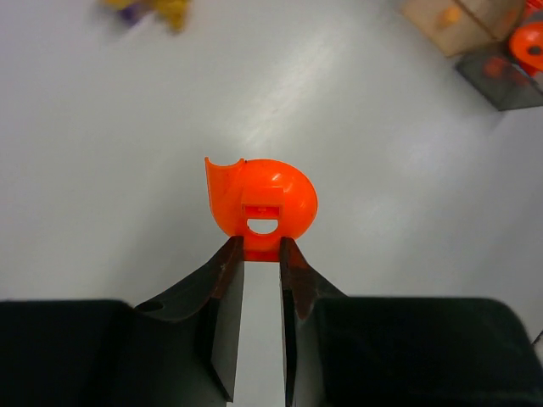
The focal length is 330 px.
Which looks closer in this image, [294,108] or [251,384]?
[251,384]

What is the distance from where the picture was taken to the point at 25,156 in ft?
0.950

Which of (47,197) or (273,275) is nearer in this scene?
(273,275)

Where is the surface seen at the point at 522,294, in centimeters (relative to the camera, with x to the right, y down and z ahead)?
(28.9, 10.1, 38.2)

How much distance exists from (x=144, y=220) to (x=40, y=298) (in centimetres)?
12.2

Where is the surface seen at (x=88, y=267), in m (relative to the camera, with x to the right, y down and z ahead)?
(-0.175, 0.056, 0.310)

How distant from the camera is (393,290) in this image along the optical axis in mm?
358

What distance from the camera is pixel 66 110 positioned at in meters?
0.289

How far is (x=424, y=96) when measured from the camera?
333 millimetres

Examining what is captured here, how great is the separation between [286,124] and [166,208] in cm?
13.9

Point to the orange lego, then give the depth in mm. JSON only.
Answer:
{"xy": [263, 202], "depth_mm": 126}

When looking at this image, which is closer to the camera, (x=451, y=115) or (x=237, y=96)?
(x=237, y=96)

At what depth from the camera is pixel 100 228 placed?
30.7cm

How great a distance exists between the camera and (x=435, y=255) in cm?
35.9

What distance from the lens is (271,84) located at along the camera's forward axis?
12.23 inches

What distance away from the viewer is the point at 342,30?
0.313 m

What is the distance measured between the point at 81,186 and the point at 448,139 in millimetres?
364

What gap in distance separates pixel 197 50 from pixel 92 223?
0.185 metres
